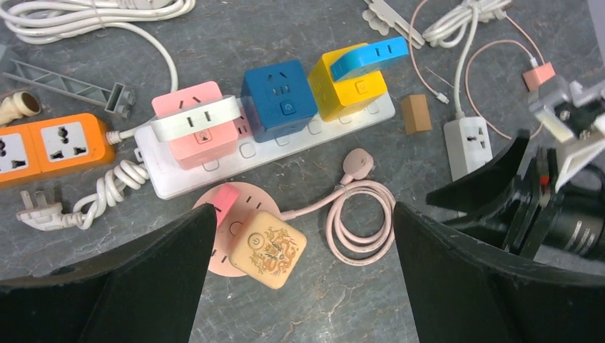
If this photo were flipped top-to-bottom, which side of the blue cube at (278, 96) would the orange power strip at (50, 146) be on: left or right?
left
If the orange power strip at (50, 146) were pushed toward the right edge of the photo, would it get horizontally farther from the pink-red plug at (225, 201)?
no
If pixel rows were numbered from the bottom of the photo upward, which of the yellow cube at (346, 86) or the white power strip at (215, 175) would sit on a higher-numbered row?
the yellow cube
